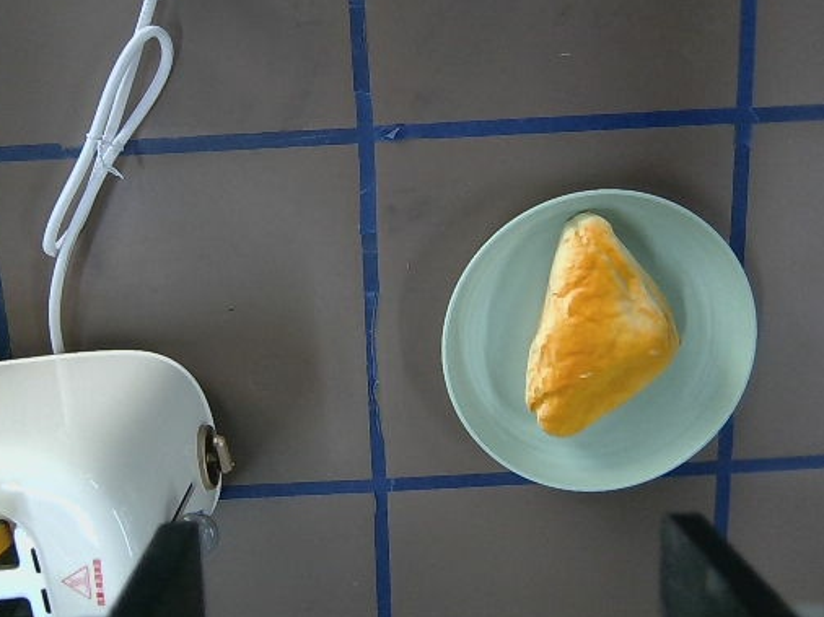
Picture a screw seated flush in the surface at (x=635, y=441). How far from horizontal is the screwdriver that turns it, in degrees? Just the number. 67
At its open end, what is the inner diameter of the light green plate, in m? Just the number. 0.189
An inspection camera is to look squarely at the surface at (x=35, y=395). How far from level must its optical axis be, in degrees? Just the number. 0
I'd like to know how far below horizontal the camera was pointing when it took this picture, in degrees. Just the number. 74
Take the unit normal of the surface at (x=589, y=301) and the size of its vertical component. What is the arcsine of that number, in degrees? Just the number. 72
